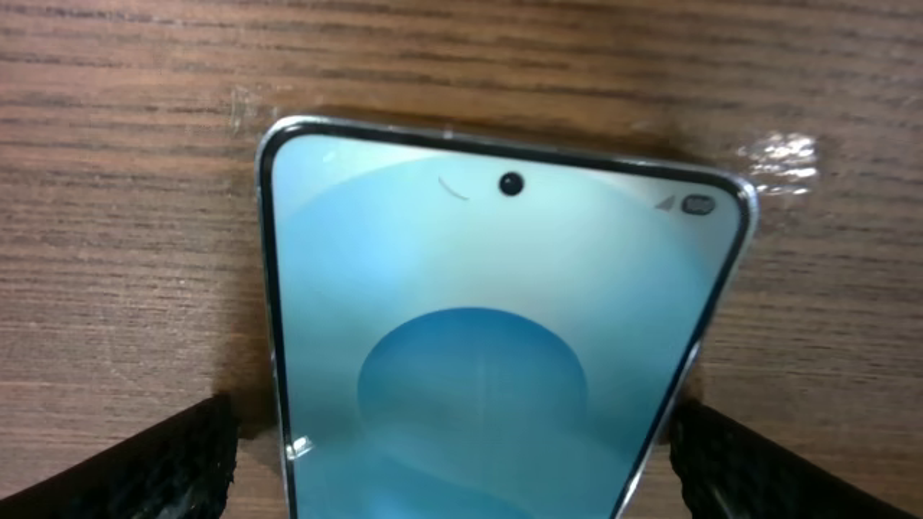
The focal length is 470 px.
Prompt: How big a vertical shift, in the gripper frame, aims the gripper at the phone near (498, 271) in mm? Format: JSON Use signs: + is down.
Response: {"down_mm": -38}

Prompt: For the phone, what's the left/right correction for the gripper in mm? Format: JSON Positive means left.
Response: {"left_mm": -7}

